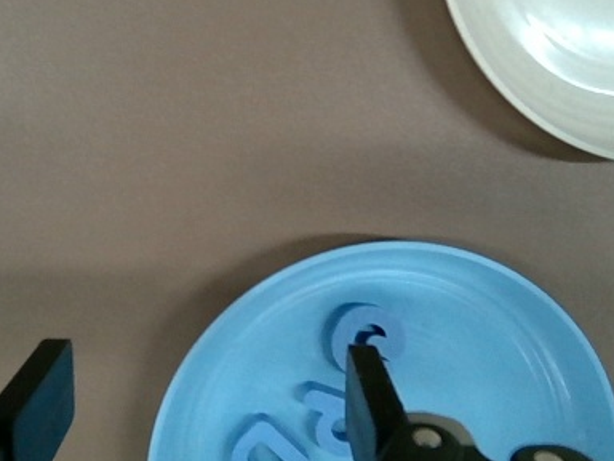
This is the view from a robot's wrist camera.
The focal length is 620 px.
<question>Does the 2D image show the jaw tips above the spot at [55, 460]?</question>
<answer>Yes.</answer>
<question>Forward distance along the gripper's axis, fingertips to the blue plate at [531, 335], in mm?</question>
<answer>99 mm.</answer>
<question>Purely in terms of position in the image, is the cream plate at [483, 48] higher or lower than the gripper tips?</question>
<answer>Higher.</answer>
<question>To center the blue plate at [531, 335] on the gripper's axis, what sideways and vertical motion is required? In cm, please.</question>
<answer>13.2 cm to the right / 2.6 cm down.</answer>
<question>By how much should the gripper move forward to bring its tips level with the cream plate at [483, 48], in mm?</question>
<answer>100 mm.</answer>
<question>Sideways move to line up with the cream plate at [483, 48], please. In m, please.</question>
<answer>0.107 m to the right.</answer>
